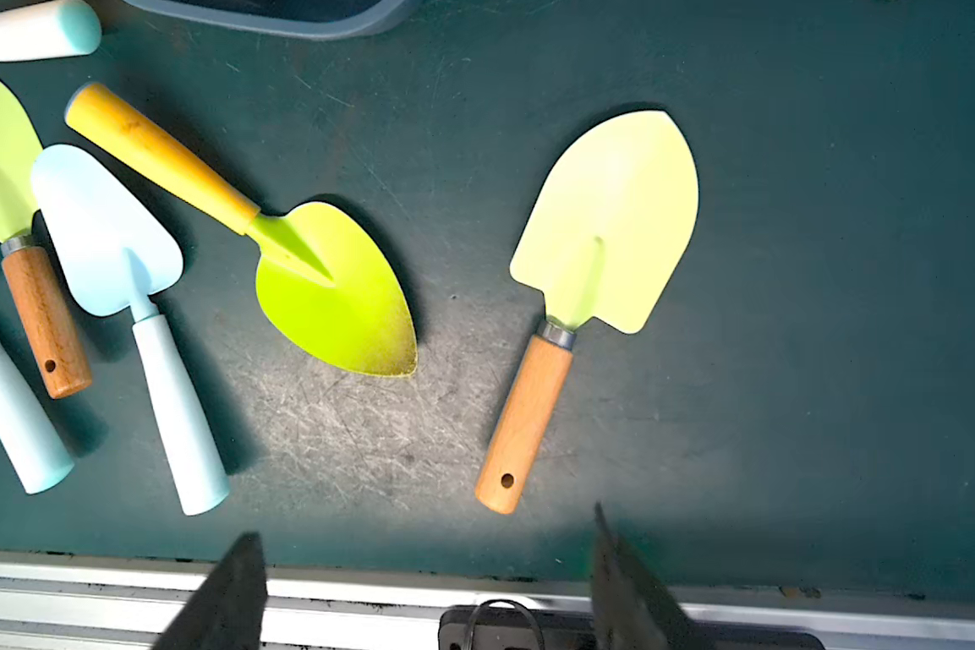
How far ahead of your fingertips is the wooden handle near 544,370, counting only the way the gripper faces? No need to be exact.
About 17 cm, forward only.

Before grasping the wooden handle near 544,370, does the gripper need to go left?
no

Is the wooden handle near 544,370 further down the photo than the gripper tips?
No.

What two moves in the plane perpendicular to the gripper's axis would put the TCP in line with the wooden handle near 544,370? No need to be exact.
It's 6 cm to the right and 9 cm down.

